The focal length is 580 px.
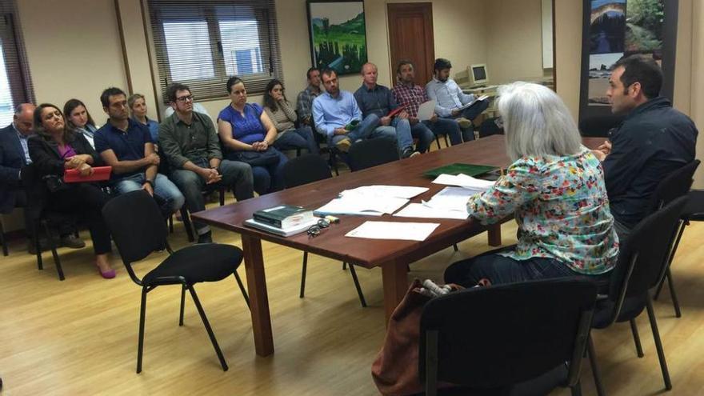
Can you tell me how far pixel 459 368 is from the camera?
4.46ft

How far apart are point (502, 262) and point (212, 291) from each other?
2.01 metres

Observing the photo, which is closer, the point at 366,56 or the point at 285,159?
the point at 285,159

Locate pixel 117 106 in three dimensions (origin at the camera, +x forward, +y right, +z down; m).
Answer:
(4.29, -1.75, -0.68)

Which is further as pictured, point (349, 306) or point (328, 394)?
point (349, 306)

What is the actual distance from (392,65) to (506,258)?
6366 millimetres

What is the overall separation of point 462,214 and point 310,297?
1414 mm

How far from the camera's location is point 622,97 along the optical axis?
2.61 meters

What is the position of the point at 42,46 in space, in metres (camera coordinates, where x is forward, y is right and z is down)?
(5.20, -2.79, -1.37)

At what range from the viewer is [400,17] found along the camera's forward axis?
8.11 meters

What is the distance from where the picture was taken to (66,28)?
533 centimetres

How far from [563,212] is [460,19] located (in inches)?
310

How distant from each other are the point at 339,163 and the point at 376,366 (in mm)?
5646

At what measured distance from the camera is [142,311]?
2574mm

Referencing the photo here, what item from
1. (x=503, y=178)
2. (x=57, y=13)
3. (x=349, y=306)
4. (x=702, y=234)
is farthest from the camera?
(x=57, y=13)

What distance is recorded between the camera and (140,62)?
576cm

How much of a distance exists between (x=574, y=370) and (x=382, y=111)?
16.5 ft

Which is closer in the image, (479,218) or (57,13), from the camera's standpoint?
(479,218)

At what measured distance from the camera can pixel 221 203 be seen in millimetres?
4742

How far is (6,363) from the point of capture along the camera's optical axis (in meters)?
2.78

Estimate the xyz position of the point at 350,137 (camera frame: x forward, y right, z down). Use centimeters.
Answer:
(580, -2, -61)

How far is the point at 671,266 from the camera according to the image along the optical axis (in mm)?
3248

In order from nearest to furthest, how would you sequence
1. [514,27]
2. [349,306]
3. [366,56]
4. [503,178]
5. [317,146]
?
[503,178], [349,306], [317,146], [366,56], [514,27]
